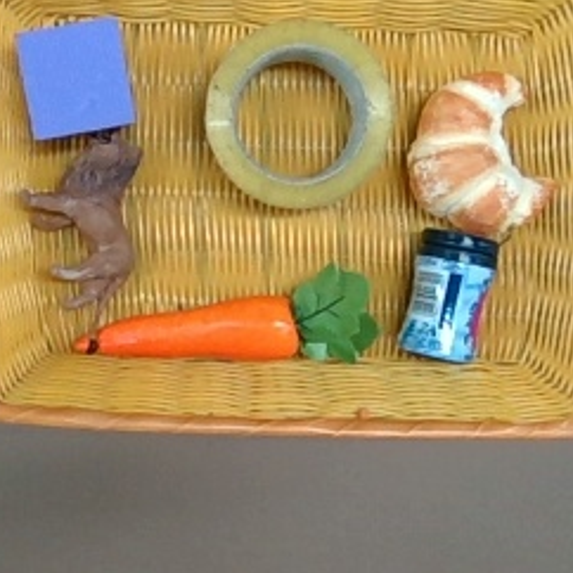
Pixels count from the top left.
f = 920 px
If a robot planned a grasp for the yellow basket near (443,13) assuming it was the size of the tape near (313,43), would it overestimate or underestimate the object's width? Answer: Underestimate
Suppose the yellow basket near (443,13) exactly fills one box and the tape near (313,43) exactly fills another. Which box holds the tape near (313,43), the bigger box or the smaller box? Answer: The smaller box
